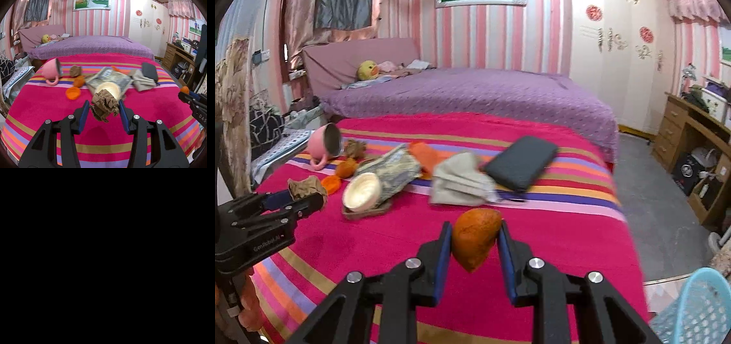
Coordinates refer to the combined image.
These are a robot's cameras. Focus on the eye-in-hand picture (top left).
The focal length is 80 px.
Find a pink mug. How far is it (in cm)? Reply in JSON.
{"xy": [51, 71], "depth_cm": 23.4}
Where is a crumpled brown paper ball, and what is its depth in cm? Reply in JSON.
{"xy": [103, 108], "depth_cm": 10.1}
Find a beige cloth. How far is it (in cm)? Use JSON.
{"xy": [142, 80], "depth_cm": 24.4}
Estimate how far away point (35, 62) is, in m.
0.963
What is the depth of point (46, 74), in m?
0.234
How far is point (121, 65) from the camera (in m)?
0.369
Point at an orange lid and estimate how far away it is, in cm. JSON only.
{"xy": [73, 93], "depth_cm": 21.6}
